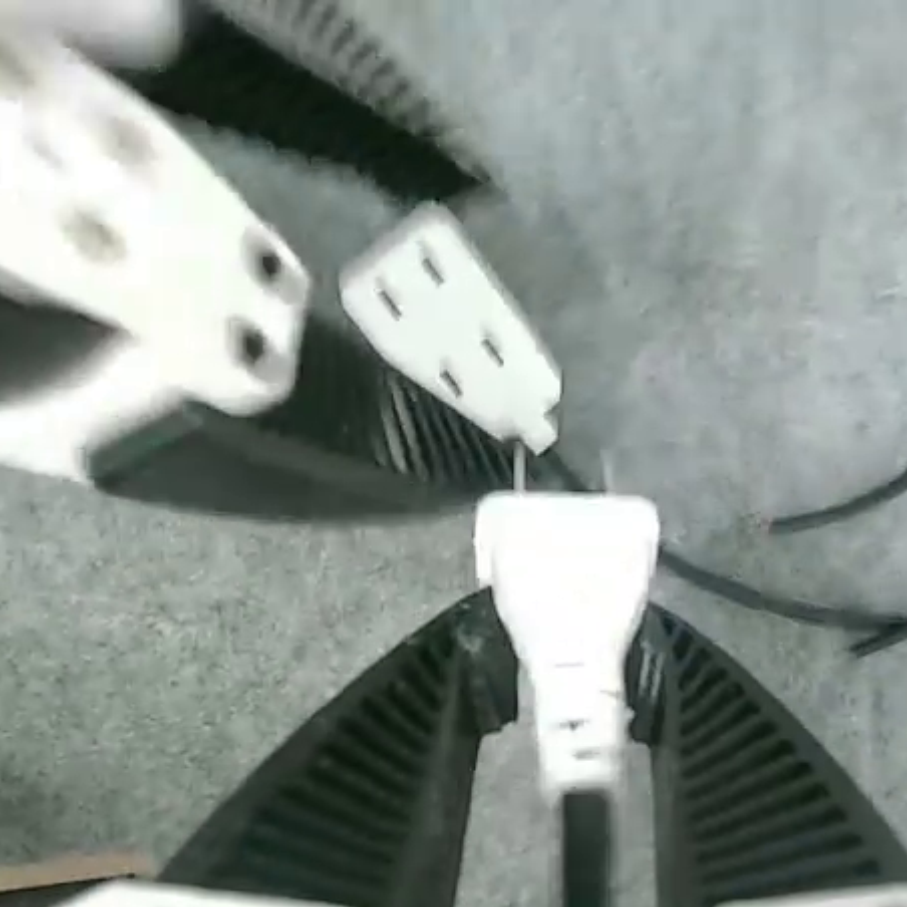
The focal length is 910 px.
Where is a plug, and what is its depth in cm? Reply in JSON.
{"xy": [566, 562], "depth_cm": 13.0}
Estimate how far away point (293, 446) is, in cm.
12.4
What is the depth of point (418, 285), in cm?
22.2
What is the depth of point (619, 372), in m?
0.244
